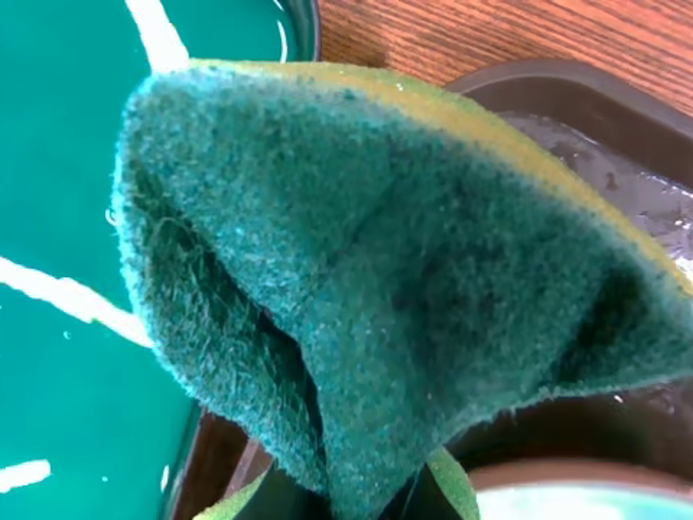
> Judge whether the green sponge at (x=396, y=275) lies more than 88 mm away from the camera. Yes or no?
No.
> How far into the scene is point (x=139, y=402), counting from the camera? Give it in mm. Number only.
173
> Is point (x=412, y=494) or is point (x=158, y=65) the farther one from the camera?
point (x=158, y=65)
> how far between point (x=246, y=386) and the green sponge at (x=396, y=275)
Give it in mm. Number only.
26
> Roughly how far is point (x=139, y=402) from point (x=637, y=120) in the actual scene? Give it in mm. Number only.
187
